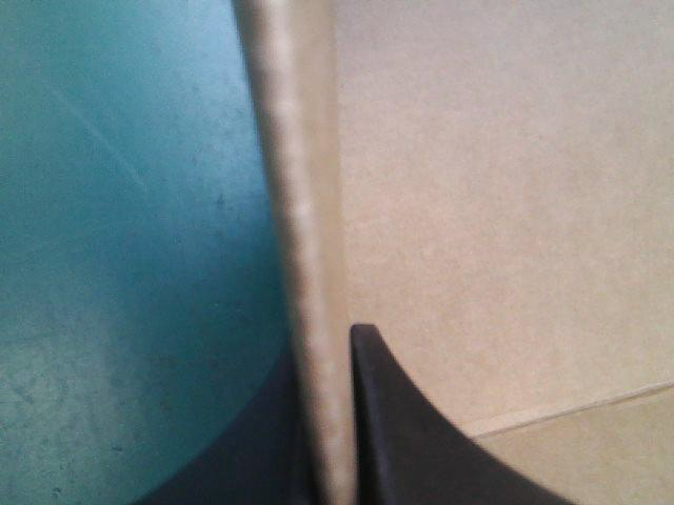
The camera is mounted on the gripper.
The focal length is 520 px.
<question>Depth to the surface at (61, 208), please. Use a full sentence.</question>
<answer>The z-distance from the camera to the surface at (61, 208) is 224mm.</answer>
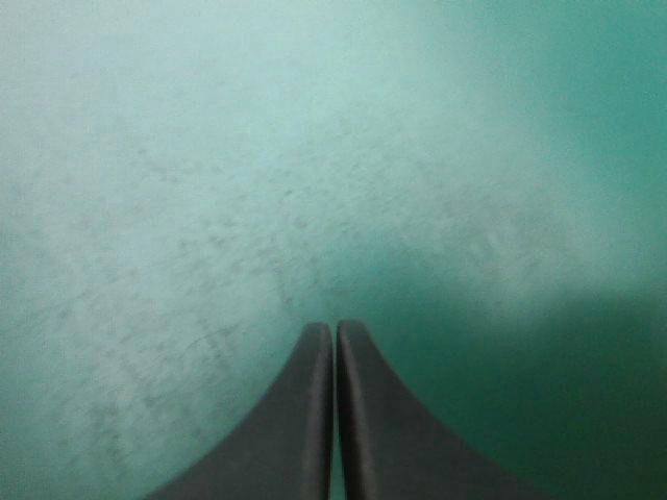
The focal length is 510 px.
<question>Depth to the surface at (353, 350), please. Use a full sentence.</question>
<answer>The z-distance from the camera to the surface at (353, 350) is 100mm.</answer>
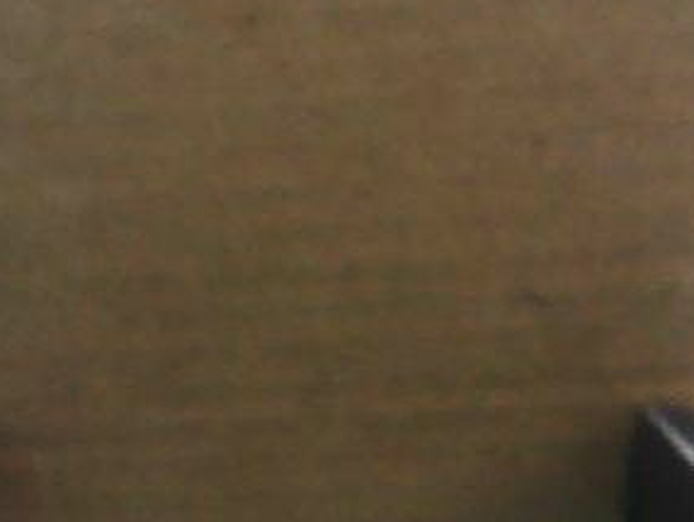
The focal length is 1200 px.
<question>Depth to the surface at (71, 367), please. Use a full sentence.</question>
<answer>The z-distance from the camera to the surface at (71, 367) is 119mm.</answer>
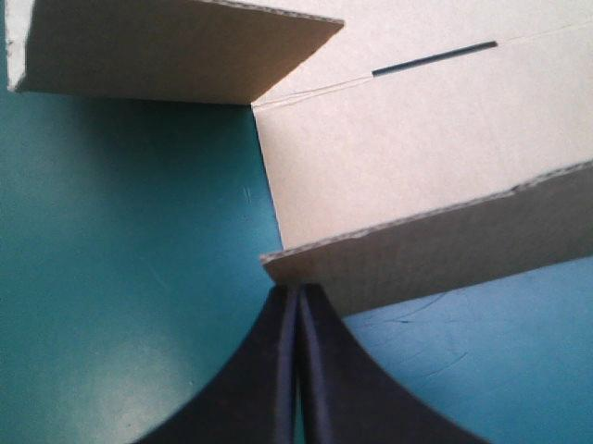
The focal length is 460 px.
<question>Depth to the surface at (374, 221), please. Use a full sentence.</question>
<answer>The z-distance from the camera to the surface at (374, 221) is 201mm.</answer>
